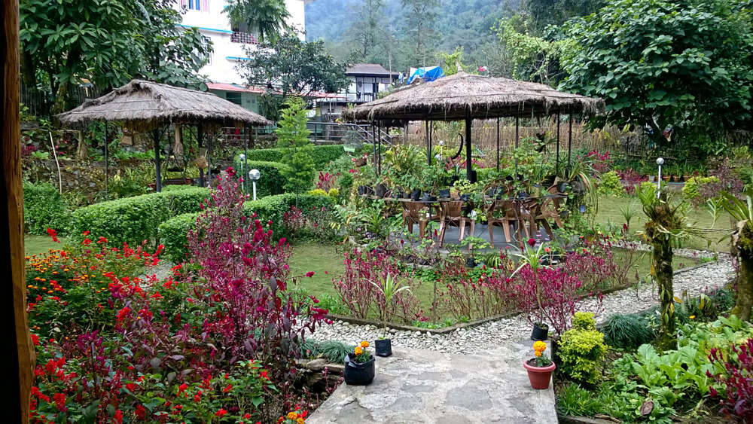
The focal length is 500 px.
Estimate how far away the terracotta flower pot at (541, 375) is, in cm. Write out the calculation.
Endpoints: (523, 366), (555, 366)
Actual span ≈ 24.0 cm
Span in pixels = 555 − 523 = 32 px
Depth = focal length × actual span / span in pixels = 500 × 24.0 / 32 = 375.0 cm
